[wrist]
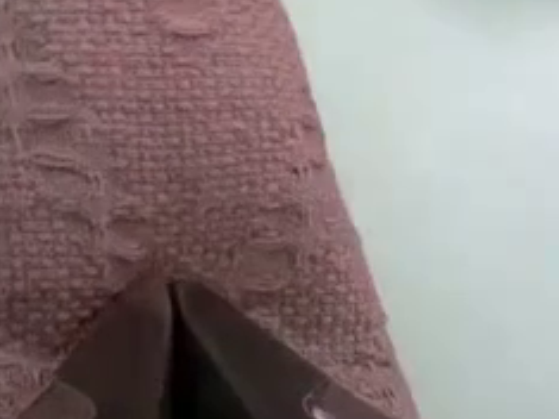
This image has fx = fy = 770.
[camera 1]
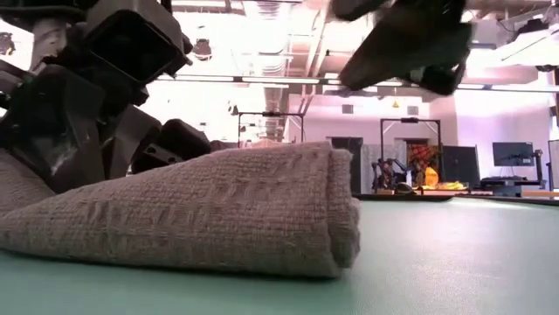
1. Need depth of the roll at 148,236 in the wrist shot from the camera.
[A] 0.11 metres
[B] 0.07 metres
[A] 0.11 metres
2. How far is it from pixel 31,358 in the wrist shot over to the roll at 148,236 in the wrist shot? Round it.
0.02 metres
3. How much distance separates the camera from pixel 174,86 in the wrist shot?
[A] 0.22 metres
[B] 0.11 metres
[B] 0.11 metres
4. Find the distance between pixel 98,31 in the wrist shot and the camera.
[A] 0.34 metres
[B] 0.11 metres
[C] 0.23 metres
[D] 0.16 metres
[B] 0.11 metres
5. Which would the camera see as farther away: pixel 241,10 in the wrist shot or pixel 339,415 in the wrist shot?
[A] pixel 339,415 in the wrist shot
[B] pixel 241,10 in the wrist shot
[B] pixel 241,10 in the wrist shot
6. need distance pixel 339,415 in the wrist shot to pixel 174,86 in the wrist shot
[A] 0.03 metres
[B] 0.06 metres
[B] 0.06 metres
